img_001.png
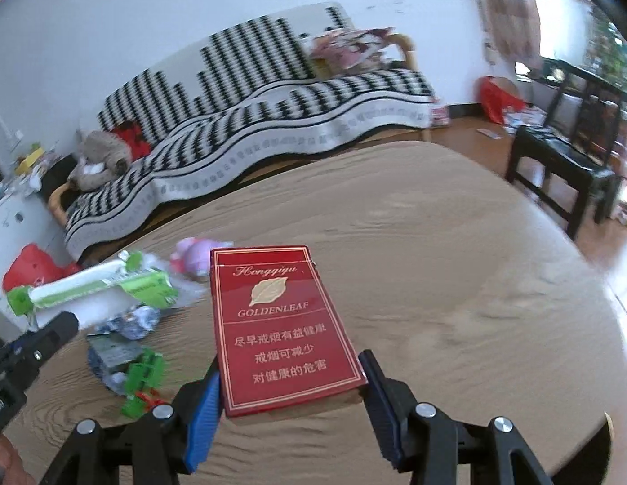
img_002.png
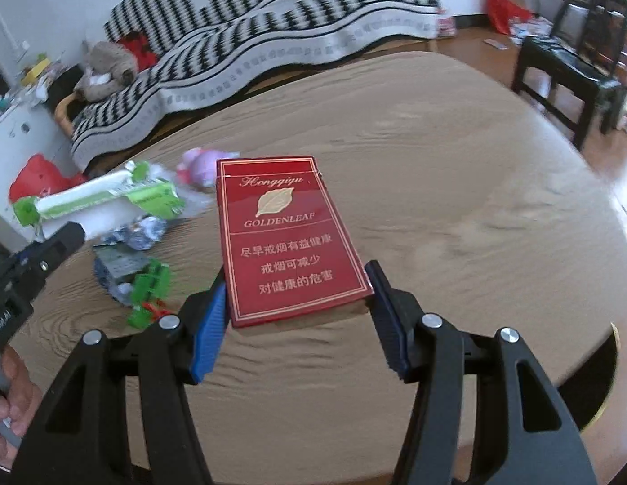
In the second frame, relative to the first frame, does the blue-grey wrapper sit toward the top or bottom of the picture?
Top.
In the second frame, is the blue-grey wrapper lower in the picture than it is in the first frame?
No.
